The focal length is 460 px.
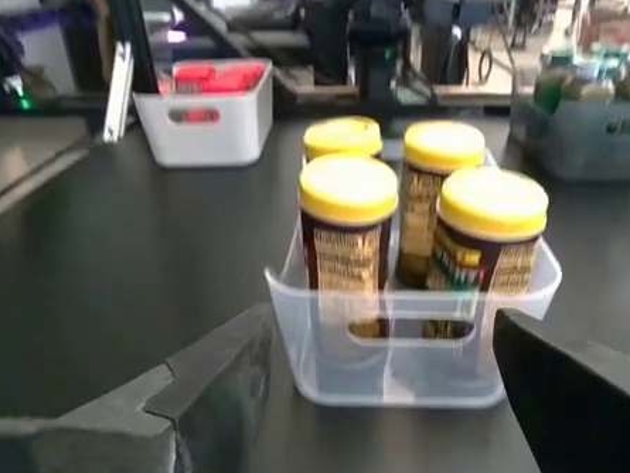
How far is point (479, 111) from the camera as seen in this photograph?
738 mm

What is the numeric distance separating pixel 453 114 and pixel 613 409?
0.732m

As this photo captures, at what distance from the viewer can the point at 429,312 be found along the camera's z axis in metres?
0.219

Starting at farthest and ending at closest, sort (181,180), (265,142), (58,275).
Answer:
(265,142)
(181,180)
(58,275)

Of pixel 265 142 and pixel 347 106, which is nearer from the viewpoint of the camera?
pixel 265 142

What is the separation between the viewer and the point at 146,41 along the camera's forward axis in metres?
0.692

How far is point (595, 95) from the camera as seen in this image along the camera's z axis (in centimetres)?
46.8

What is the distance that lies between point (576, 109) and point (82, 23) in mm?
933

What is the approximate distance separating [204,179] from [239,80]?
0.582 feet

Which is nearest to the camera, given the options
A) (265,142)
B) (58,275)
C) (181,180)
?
(58,275)

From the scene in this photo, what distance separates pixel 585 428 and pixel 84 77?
107.6cm

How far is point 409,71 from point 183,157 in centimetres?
38.0

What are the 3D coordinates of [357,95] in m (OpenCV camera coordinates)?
(0.071, -0.232, 0.757)

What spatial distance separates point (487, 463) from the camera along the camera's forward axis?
23.1 cm

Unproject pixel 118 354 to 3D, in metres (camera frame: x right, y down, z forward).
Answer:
(-0.133, 0.081, 0.318)

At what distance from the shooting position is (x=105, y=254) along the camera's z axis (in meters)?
0.429

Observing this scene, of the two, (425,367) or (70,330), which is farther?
(70,330)

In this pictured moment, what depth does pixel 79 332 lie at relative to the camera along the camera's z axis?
1.115 feet

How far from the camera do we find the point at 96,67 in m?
0.968

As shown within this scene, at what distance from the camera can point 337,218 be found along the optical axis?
22.4cm

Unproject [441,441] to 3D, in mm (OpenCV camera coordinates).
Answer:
(69, 113, 245)

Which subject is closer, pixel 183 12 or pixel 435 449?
pixel 435 449

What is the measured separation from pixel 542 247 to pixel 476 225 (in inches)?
1.69
